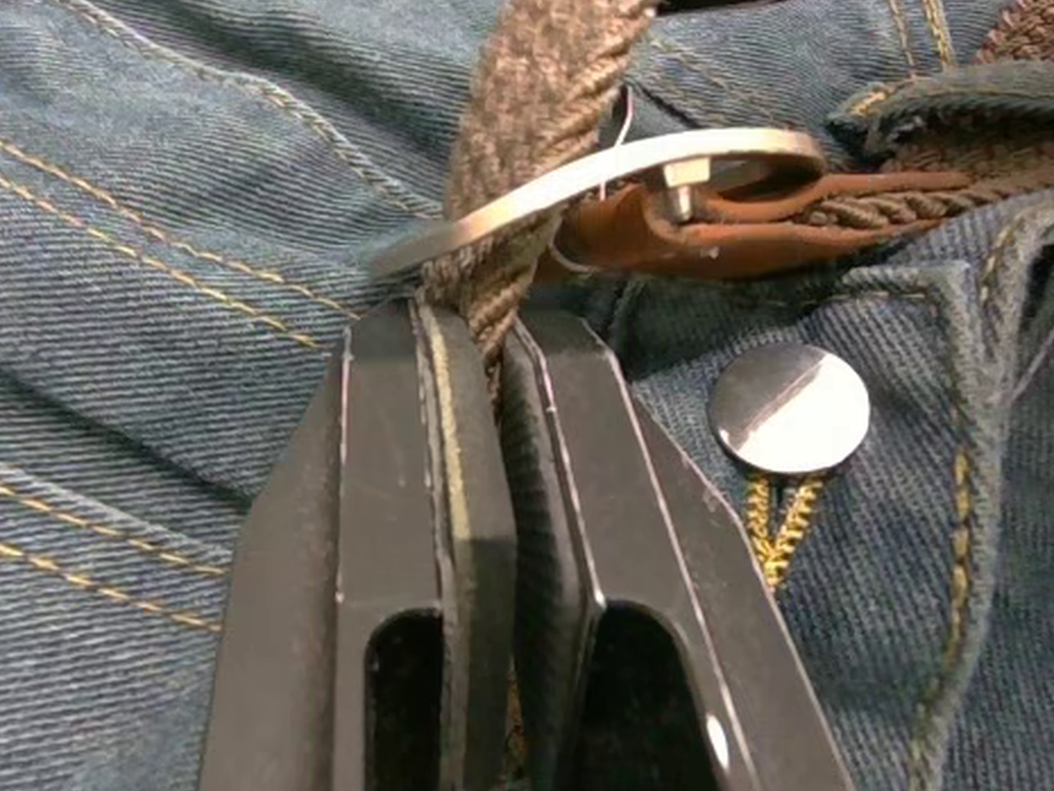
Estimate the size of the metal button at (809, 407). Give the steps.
Real size ≈ 1.6 cm
Edge pixels: (708, 407), (869, 407)
Size in pixels = 869 - 708 = 161 px
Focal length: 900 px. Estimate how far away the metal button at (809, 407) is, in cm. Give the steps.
Depth = focal length × real size / size in pixels = 900 × 1.6 / 161 = 8.9 cm
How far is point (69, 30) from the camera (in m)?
0.145
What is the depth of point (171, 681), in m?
0.094
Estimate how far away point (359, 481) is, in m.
0.064
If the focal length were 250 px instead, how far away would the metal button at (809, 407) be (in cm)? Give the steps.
Depth = focal length × real size / size in pixels = 250 × 1.6 / 161 = 2.5 cm
